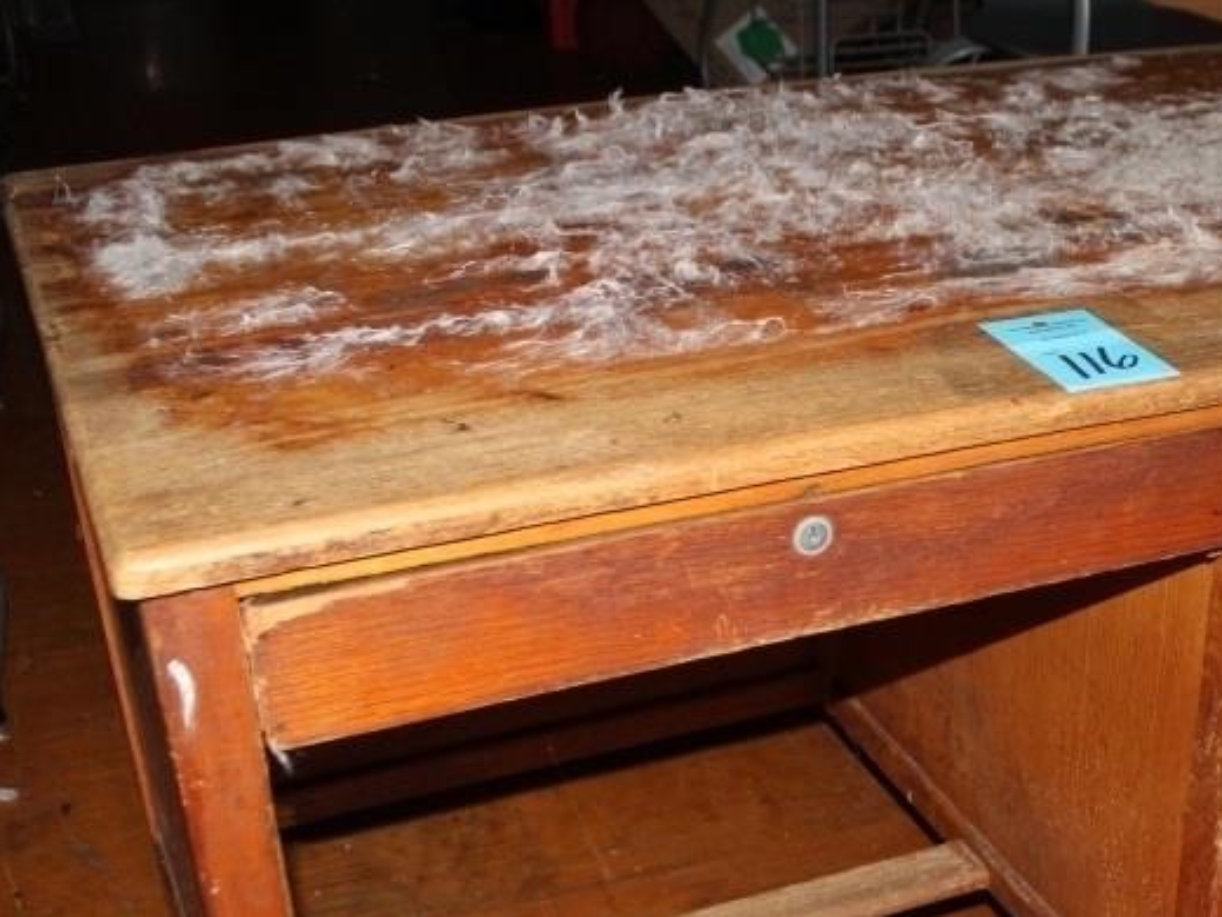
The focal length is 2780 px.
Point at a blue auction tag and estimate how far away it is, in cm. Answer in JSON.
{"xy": [1077, 351], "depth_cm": 173.6}
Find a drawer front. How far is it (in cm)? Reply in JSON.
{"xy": [736, 584], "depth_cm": 165.8}
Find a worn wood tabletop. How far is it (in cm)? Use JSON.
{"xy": [764, 290], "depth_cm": 182.8}
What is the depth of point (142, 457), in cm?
158.2
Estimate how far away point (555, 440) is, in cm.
160.8
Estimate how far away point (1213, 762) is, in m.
1.92
